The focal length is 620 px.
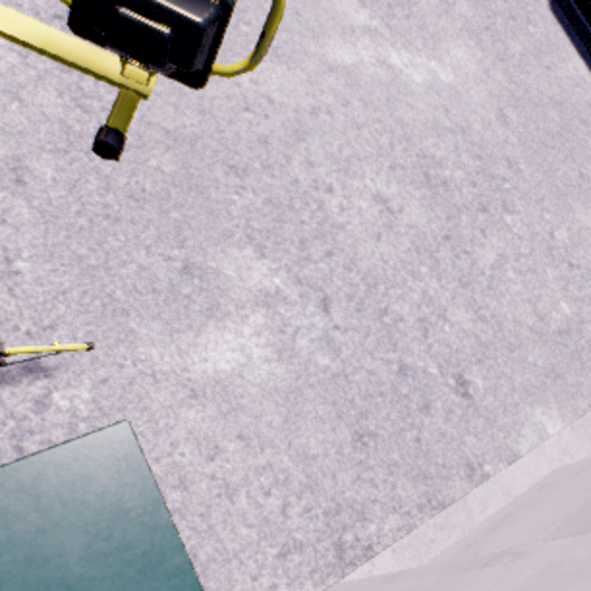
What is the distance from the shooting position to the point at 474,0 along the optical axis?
23.7 feet

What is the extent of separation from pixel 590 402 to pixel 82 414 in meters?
4.01

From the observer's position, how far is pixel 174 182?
445 cm

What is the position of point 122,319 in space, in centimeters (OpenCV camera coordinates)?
(-99, 15, 386)

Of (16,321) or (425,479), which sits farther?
(425,479)

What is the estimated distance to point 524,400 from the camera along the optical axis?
15.6ft

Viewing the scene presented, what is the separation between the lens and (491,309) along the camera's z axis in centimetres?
508

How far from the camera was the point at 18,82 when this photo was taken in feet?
14.2

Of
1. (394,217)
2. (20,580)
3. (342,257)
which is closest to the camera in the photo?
(20,580)

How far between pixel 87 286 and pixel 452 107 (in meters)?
4.04

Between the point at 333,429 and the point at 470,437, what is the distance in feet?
3.68

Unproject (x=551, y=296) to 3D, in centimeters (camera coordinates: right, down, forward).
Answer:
(239, 1, 546)

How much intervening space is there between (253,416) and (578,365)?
3067 mm

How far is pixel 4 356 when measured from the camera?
11.1ft

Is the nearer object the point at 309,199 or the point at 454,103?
the point at 309,199

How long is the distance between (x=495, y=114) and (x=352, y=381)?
12.2 ft

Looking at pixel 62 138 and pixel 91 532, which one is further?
pixel 62 138

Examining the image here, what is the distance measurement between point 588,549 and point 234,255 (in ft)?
10.1

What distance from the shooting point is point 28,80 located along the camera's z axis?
437 centimetres

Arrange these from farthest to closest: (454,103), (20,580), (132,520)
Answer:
(454,103), (132,520), (20,580)

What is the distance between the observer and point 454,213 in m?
5.44

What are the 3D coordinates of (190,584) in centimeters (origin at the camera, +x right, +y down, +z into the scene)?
(-30, 86, 187)

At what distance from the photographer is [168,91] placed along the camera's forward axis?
479 cm
